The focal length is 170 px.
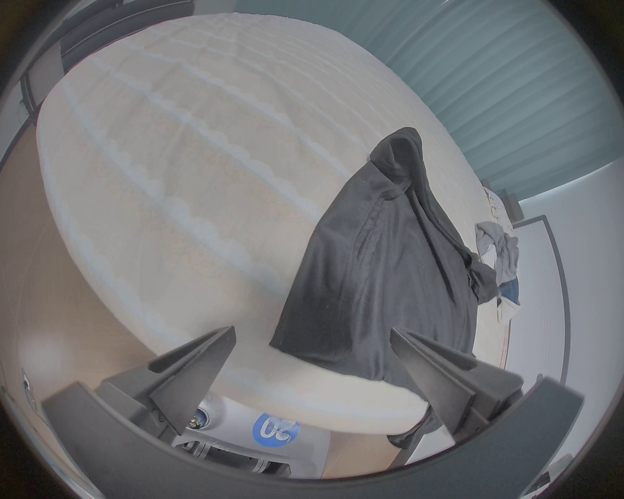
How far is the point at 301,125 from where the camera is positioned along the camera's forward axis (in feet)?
0.583

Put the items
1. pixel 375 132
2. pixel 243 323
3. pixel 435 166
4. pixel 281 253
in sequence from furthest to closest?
pixel 435 166
pixel 375 132
pixel 281 253
pixel 243 323

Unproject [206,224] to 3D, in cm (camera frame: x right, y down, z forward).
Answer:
(-7.8, -1.8, 11.3)

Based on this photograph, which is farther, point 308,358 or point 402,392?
point 402,392

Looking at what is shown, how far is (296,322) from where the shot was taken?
120 millimetres

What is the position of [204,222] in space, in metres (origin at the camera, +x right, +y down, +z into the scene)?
(-0.079, -0.020, 0.112)

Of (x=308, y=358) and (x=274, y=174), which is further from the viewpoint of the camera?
(x=274, y=174)

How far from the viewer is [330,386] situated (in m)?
0.123

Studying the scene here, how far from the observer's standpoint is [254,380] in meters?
0.102

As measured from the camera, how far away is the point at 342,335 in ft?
0.444

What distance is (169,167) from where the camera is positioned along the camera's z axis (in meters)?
0.106

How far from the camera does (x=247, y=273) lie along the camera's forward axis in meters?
0.119

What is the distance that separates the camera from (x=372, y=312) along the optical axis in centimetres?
15.5

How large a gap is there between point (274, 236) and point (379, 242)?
0.116 m

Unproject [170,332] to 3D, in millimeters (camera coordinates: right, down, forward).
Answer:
(-96, 57, 87)

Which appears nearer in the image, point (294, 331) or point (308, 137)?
point (294, 331)

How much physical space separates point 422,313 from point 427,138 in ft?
1.721

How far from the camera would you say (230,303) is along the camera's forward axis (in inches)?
4.27

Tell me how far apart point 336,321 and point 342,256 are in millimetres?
58

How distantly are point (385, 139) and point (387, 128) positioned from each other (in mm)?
166

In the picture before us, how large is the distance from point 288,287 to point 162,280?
9.3 centimetres

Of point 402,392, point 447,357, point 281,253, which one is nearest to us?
point 447,357

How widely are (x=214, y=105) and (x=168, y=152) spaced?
81mm
